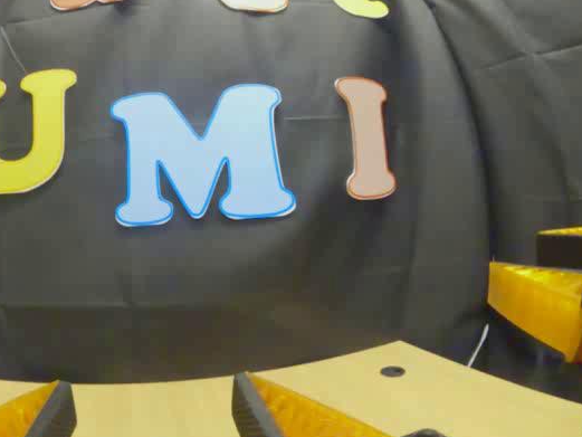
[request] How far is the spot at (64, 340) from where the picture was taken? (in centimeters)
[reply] 38.9 cm.
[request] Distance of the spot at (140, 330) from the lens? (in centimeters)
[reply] 43.3 cm.
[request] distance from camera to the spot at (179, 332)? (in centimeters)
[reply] 45.4 cm.
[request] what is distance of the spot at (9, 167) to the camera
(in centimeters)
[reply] 35.9 cm.
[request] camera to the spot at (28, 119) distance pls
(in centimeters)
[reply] 37.5 cm.
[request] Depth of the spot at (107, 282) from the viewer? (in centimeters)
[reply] 41.9 cm.
